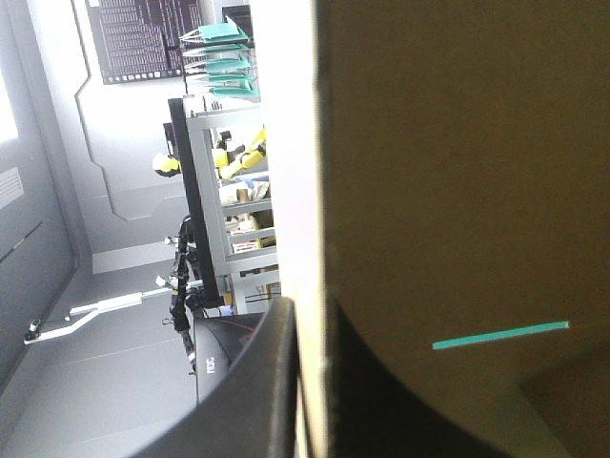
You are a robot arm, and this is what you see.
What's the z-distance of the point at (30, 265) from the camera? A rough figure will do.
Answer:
3.87 metres.
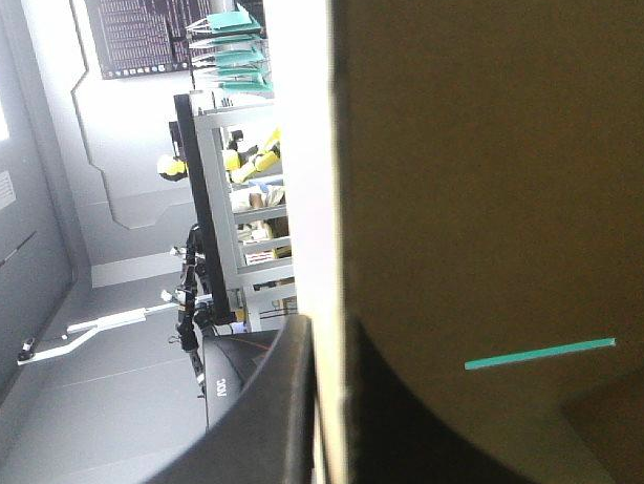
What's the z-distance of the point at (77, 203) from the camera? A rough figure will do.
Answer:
4.18 metres.
